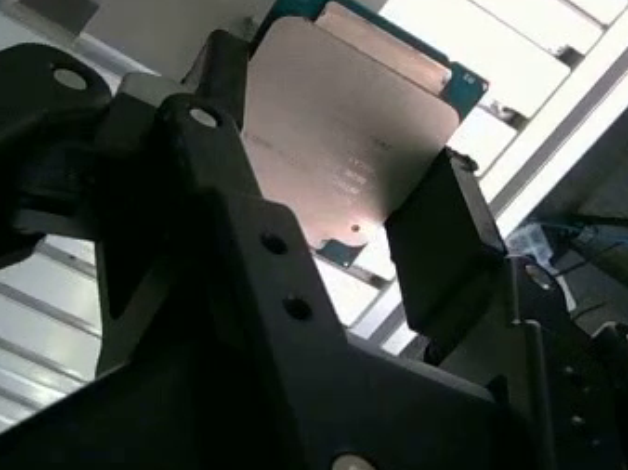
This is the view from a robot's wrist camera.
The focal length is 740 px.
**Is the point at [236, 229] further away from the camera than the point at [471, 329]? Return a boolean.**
False

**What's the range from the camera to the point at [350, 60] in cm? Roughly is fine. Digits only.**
13

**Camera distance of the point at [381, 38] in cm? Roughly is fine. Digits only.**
13

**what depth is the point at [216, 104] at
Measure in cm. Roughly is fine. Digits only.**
11

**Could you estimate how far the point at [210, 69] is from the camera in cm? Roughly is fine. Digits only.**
13

